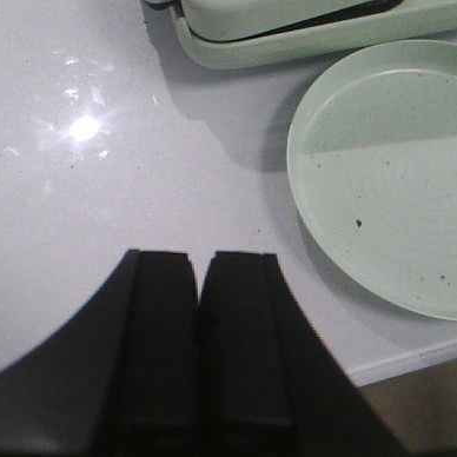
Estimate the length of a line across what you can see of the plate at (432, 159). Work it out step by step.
Actual span ≈ 18.4 cm
Edge pixels: (432, 41), (432, 316)
Span in the image = 316 − 41 = 275 px
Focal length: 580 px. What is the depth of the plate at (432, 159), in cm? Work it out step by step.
Depth = focal length × actual span ÷ span in the image = 580 × 18.4 ÷ 275 = 38.8 cm
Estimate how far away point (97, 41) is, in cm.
42.7
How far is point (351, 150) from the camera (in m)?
0.384
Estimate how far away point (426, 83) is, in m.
0.405
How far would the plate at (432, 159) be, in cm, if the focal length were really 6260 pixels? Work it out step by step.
Depth = focal length × actual span ÷ span in the image = 6260 × 18.4 ÷ 275 = 418.9 cm
